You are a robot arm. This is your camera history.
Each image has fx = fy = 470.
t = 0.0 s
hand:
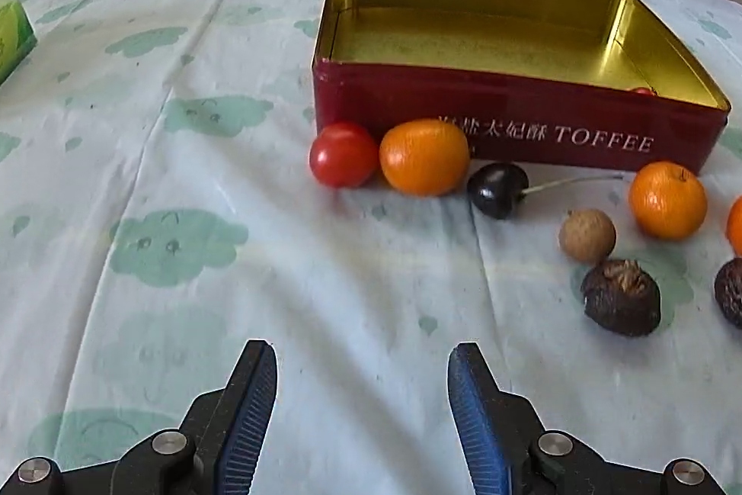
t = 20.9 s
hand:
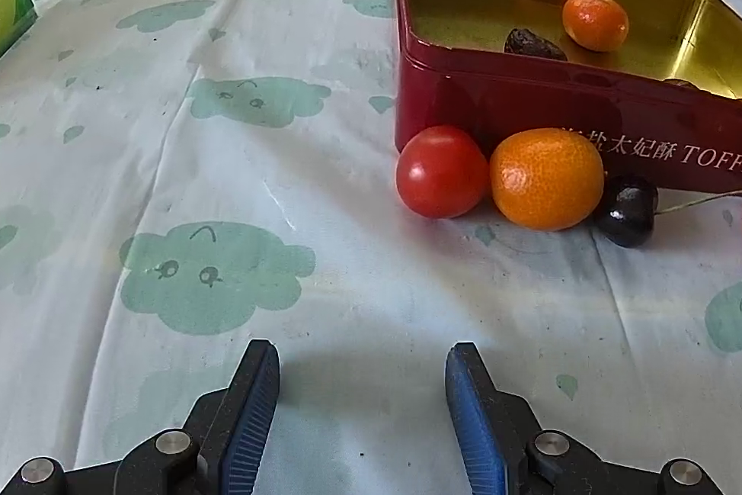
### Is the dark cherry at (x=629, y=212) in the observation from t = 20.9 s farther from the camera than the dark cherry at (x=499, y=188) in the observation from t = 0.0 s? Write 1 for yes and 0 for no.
0

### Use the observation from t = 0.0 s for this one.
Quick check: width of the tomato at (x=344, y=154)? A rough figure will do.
approximately 31 mm

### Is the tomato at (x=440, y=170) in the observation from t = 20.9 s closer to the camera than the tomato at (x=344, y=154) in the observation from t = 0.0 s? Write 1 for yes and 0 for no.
1

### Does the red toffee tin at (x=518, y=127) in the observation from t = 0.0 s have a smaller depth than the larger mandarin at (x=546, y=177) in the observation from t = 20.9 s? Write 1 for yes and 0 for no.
0

